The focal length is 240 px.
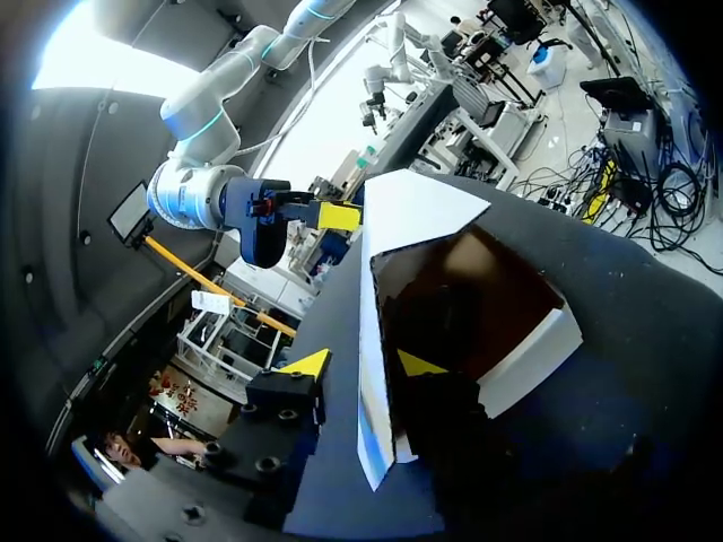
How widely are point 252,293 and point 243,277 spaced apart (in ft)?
1.100

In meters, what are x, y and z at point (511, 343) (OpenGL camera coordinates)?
(0.086, -0.046, -0.114)

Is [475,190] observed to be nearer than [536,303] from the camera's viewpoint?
No

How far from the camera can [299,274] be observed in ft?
16.085

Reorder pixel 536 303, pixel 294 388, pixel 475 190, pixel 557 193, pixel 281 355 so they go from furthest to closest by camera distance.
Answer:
1. pixel 281 355
2. pixel 557 193
3. pixel 475 190
4. pixel 536 303
5. pixel 294 388

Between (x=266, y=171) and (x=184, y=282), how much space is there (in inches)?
112.54

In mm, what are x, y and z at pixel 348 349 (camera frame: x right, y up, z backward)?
(-22, -123, -330)

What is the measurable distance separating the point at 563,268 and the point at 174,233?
4.798m

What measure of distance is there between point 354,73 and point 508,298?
5.293m

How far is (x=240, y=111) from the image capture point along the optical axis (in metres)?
3.258

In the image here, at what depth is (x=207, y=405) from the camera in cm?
270.2

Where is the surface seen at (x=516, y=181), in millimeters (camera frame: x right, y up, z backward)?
(1032, 564, -1293)

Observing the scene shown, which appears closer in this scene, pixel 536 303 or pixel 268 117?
pixel 536 303

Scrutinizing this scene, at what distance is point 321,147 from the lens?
4.324 meters

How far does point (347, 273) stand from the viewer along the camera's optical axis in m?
0.590

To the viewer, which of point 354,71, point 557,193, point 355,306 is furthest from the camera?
point 354,71

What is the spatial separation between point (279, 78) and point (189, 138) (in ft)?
15.961

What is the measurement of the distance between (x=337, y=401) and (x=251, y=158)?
494.7 centimetres

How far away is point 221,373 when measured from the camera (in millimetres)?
2703

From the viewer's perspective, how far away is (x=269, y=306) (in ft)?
13.075

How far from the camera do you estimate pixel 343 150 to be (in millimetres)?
4342

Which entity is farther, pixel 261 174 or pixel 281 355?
pixel 261 174

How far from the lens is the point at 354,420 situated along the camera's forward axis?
21.0 cm
